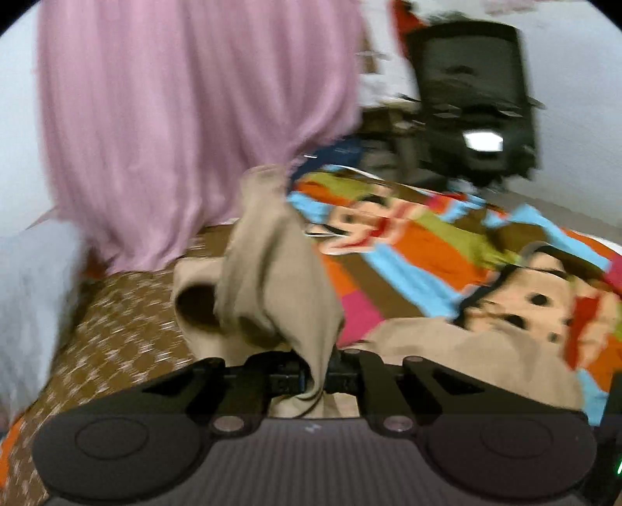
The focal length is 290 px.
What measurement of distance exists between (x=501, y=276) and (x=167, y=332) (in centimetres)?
68.4

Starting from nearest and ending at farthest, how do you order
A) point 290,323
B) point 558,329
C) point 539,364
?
point 290,323
point 539,364
point 558,329

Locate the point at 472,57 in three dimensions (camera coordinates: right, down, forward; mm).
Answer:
(514, -695, 637)

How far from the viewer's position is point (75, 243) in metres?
0.755

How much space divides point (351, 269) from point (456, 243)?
0.778 feet

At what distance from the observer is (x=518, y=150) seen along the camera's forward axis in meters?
0.771

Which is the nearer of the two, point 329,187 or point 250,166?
point 329,187

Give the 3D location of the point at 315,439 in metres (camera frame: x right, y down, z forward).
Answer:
(0.000, 0.036, 0.054)

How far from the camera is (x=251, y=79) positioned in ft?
3.625

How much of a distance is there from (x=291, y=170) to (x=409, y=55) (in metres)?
0.759

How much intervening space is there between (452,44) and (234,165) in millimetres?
1017

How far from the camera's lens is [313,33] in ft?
3.679

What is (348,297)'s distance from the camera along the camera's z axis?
1.827ft

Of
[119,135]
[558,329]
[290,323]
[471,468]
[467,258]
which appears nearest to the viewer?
[471,468]

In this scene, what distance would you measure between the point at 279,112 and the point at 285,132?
101 mm

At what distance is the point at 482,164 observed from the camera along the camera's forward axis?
0.806 meters

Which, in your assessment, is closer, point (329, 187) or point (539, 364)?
point (539, 364)

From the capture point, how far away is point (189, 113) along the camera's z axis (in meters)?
0.967

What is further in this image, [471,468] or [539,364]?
[539,364]

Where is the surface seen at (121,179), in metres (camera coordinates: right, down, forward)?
(-0.784, -0.372, 0.940)

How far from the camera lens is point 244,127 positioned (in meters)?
1.174

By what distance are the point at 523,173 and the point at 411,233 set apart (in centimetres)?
63.8

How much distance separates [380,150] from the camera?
3.958 ft
